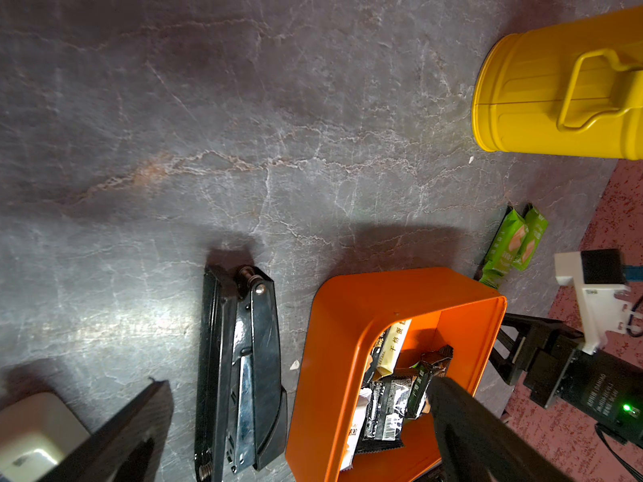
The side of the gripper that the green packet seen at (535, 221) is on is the right.
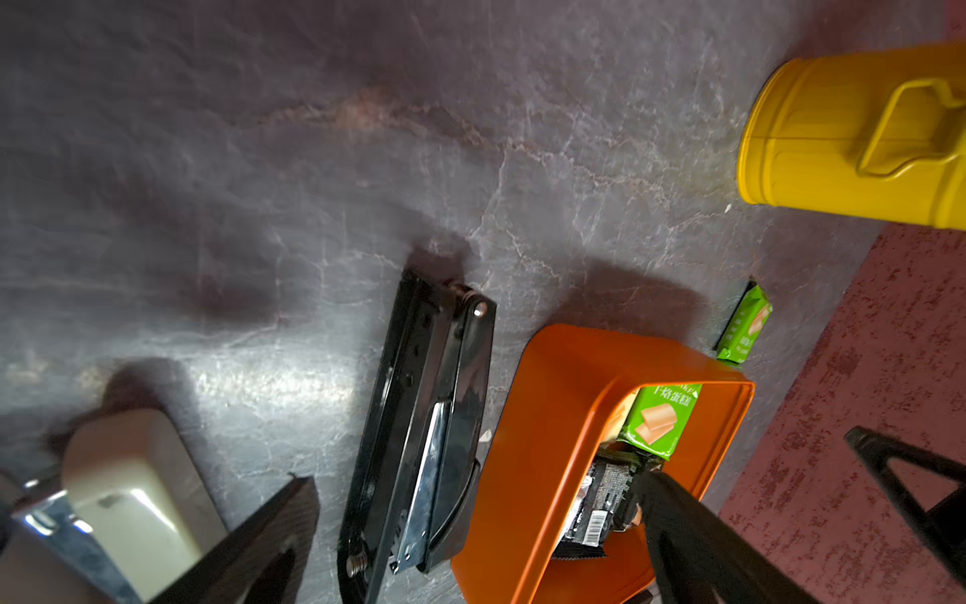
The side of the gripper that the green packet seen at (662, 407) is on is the right.
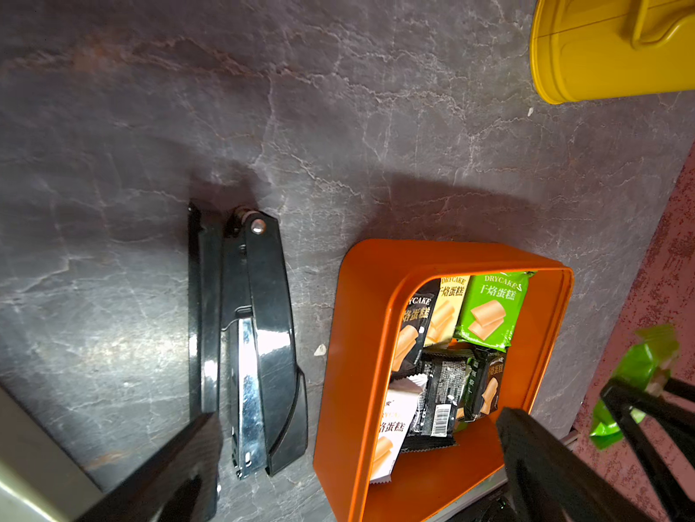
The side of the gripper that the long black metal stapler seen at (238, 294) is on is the left.
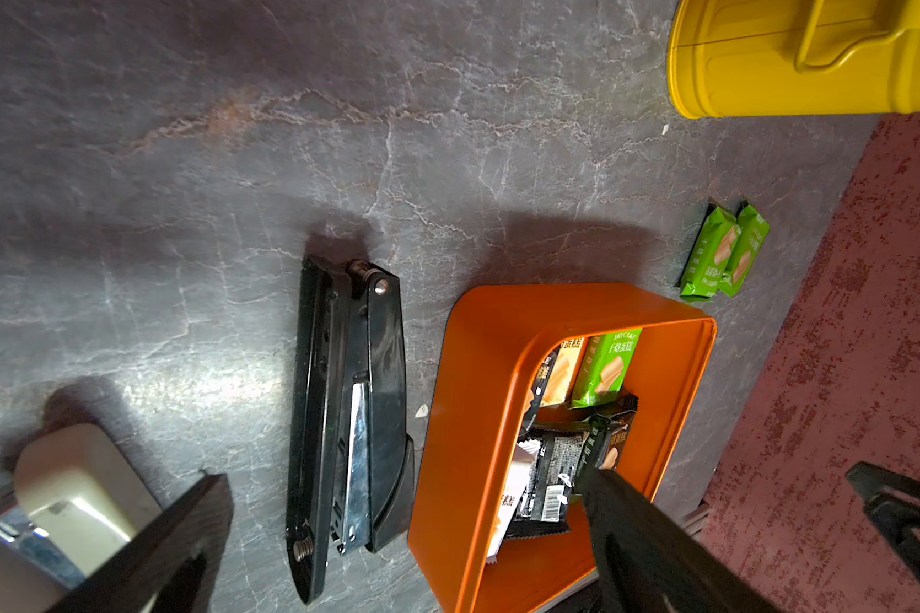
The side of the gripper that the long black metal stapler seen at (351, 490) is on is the left.
